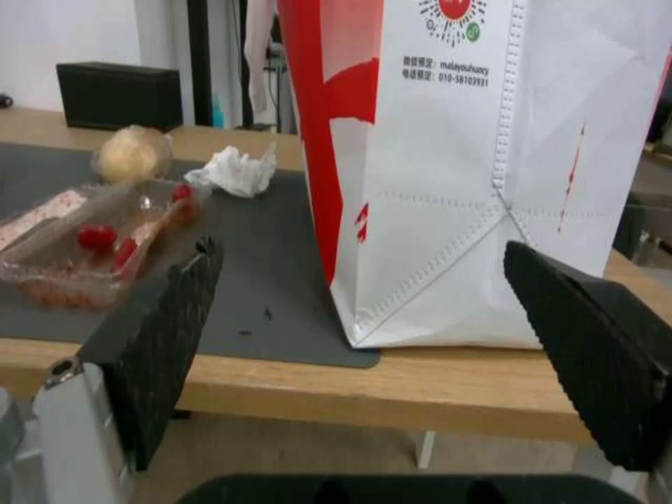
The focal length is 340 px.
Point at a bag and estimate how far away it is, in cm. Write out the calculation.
Position in the image: (483, 169)
Opposite edges: (306, 174), (634, 174)
Size in pixels = 634 − 306 = 328 px
Real size ≈ 25.3 cm
Depth = focal length × real size ÷ size in pixels = 340 × 25.3 ÷ 328 = 26.2 cm
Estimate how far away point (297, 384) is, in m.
0.26
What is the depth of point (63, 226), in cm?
32.9
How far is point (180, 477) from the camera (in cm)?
103.4
